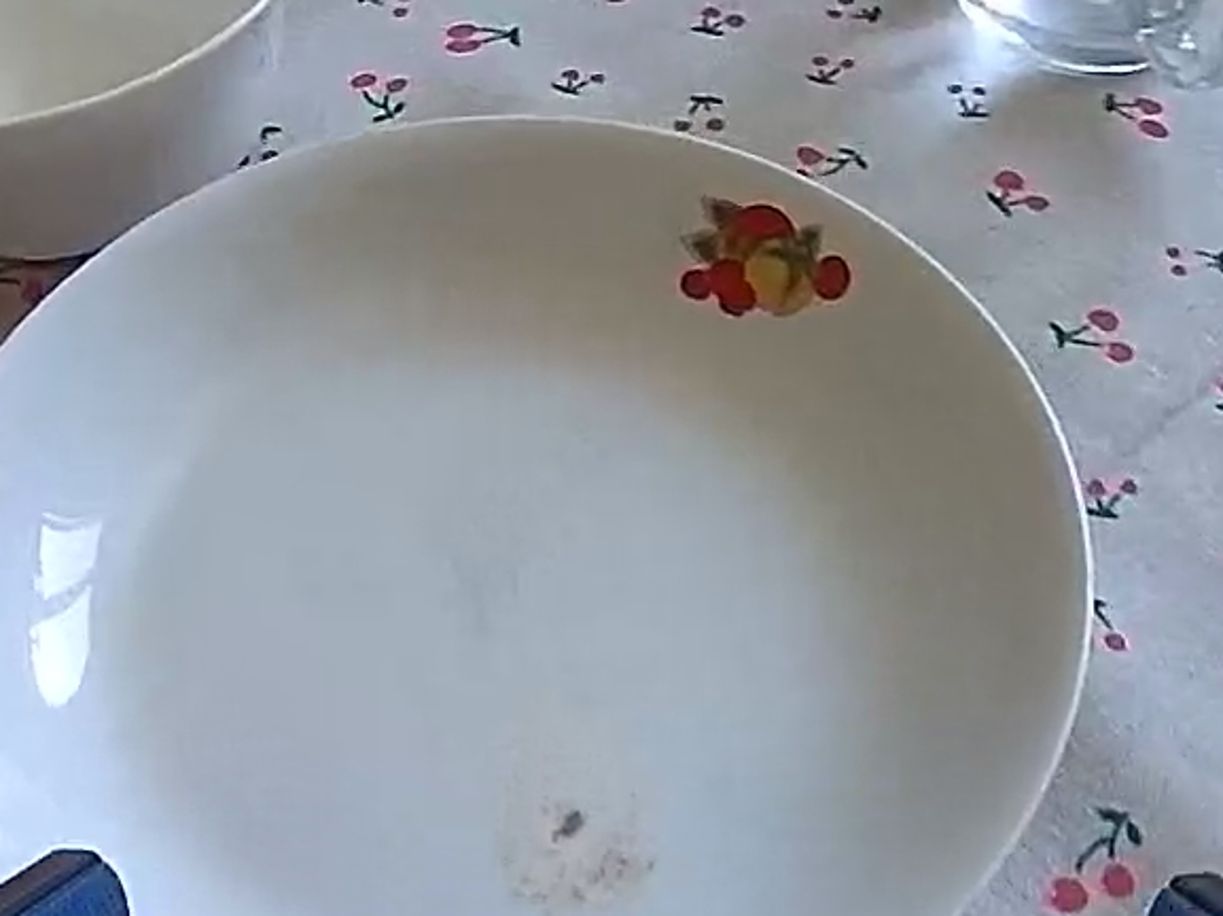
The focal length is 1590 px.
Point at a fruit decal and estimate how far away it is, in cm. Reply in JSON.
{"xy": [759, 257], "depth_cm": 27.5}
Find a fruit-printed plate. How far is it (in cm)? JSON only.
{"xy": [524, 573], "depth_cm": 26.3}
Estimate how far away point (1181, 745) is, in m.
0.24
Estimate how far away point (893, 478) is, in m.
0.26
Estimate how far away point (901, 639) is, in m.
0.24
